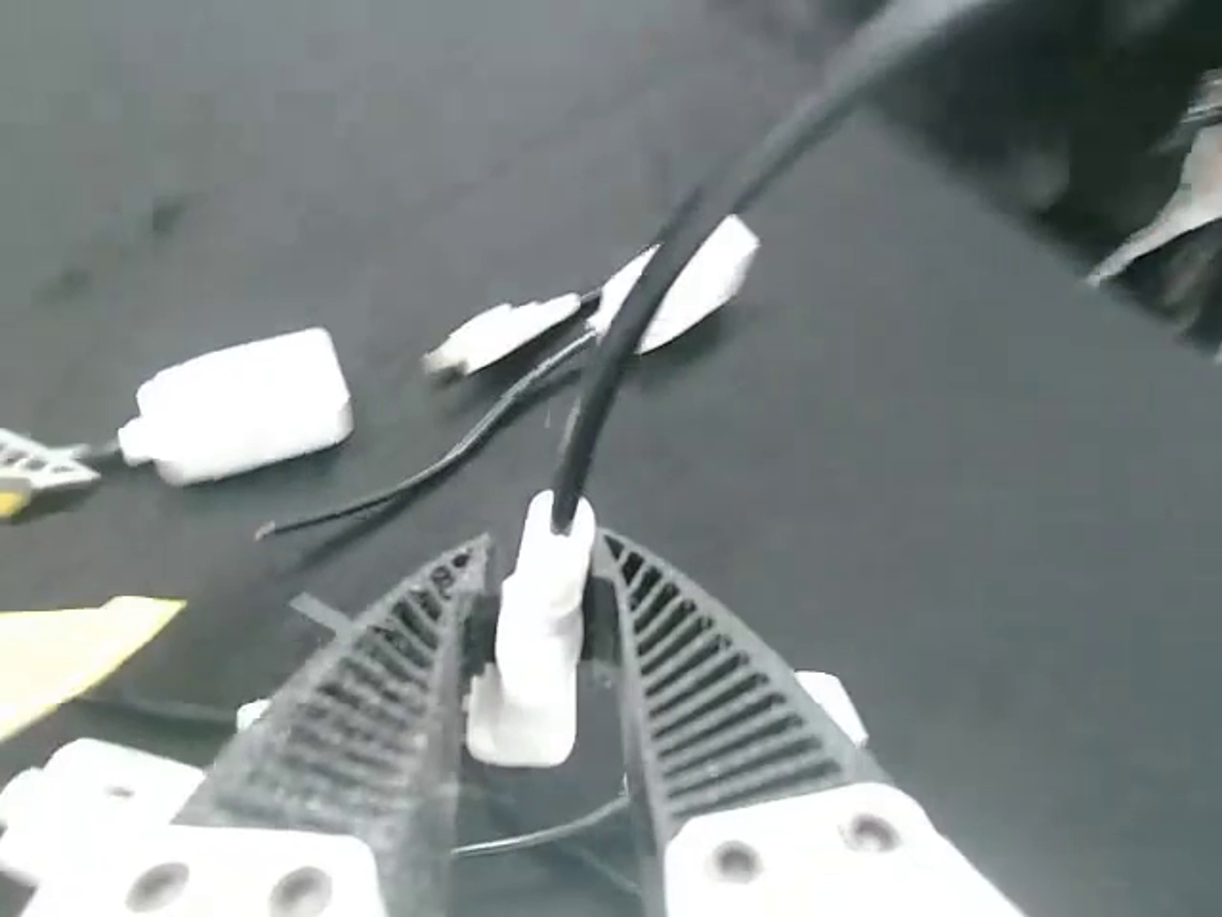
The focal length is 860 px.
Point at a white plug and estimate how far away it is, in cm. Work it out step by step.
Pixel: (524, 702)
Edge pixels: (497, 625), (582, 634)
Apparent span = sqrt((582 - 497)**2 + (634 - 625)**2) = 85 px
True span ~ 1.2 cm
Distance = focal length * true span / apparent span = 860 * 1.2 / 85 = 12.1 cm
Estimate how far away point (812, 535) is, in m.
0.285
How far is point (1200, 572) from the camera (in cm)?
30.7
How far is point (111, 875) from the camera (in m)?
0.071
